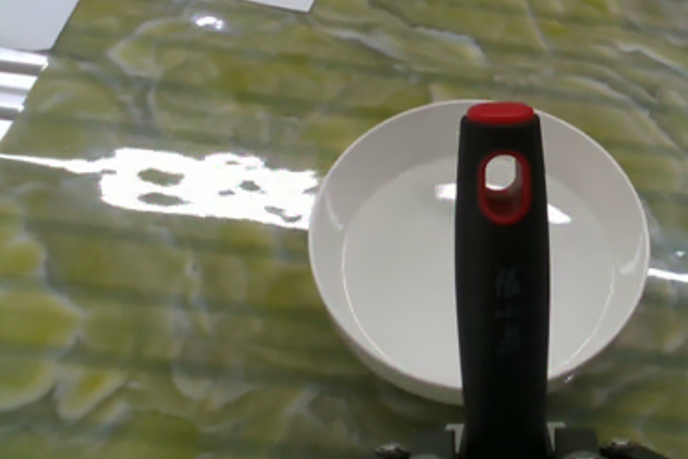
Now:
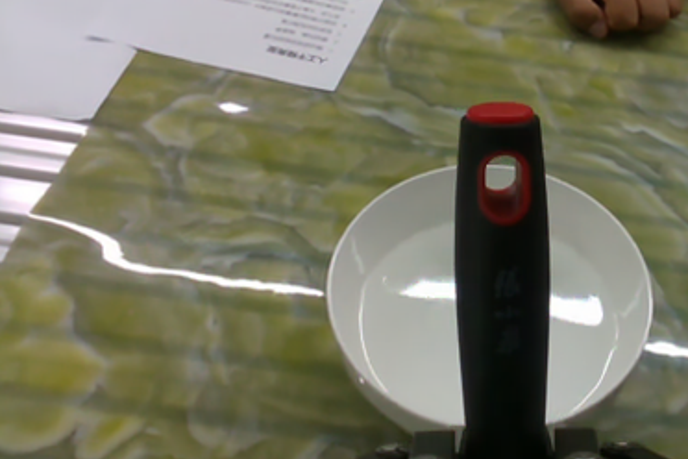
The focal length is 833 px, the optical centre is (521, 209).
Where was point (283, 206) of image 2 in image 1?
[260, 141]
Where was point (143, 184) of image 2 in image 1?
[110, 119]
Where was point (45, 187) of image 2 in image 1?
[6, 125]
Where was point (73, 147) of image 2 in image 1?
[33, 80]
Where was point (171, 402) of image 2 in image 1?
[153, 354]
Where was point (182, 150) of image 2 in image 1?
[149, 81]
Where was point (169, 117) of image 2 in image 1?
[133, 44]
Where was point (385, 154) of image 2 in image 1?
[366, 81]
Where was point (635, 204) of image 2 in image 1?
[630, 131]
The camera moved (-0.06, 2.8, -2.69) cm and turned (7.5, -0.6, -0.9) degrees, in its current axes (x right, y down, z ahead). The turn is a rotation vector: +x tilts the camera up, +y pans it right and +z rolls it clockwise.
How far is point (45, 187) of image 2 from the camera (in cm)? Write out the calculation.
Match in image 1: (6, 125)
Lens distortion: small
Without the rotation = (6, 125) rotated by (-7.5, 0.6, 0.9) degrees = (21, 227)
Shift in y = 227 − 187 = 40 px
Pixels from centre = 227 − 209 = 18 px
Depth = (focal length × move down − pixels from centre × move ahead) ÷ shift = (833 × 2.8 − 18 × (-2.69)) ÷ 40 = (2332.4 − (-48.42)) ÷ 40 = 2380.82 ÷ 40 = 59.5 cm
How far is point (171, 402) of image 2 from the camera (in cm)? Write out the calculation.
Match in image 1: (153, 354)
Lens distortion: small
Without the rotation = (153, 354) rotated by (-7.5, 0.6, 0.9) degrees = (149, 463)
Shift in y = 463 − 402 = 61 px
Pixels from centre = 463 − 209 = 254 px
Depth = (focal length × move down − pixels from centre × move ahead) ÷ shift = (833 × 2.8 − 254 × (-2.69)) ÷ 61 = (2332.4 − (-683.26)) ÷ 61 = 3015.66 ÷ 61 = 49.4 cm
